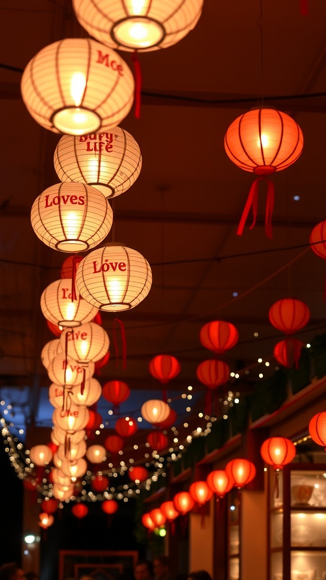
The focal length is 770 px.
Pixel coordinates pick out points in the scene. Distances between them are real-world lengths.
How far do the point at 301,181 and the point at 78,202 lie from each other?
10.3ft

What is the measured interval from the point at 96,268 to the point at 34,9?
161 cm

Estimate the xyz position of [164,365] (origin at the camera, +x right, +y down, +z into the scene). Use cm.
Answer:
(2, 80, 829)

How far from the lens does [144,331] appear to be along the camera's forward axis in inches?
422

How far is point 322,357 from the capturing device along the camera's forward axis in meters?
6.39

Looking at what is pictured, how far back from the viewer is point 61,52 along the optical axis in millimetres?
2562

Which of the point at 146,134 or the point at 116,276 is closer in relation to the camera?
the point at 116,276

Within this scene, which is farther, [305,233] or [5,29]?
[305,233]

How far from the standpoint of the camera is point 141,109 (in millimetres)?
5367

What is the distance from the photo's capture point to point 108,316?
10047 millimetres

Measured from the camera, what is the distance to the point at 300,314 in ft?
21.7

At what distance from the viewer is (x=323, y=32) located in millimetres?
4621

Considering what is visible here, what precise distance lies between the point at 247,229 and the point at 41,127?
7.92 feet

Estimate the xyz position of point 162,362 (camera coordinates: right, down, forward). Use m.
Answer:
(0.00, 0.77, 8.30)

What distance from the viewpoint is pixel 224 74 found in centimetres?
499

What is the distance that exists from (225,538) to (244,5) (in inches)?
336

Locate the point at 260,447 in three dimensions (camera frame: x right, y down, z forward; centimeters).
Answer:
(113, 181, 895)

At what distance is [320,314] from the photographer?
1009 centimetres

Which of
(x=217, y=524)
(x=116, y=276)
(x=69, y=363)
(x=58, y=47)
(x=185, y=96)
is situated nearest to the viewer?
(x=58, y=47)

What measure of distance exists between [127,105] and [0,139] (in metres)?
3.40

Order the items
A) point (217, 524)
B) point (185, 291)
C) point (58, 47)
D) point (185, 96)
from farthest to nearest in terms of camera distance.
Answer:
point (217, 524)
point (185, 291)
point (185, 96)
point (58, 47)

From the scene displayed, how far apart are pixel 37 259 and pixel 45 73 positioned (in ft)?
18.2

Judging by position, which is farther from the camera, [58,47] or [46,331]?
[46,331]
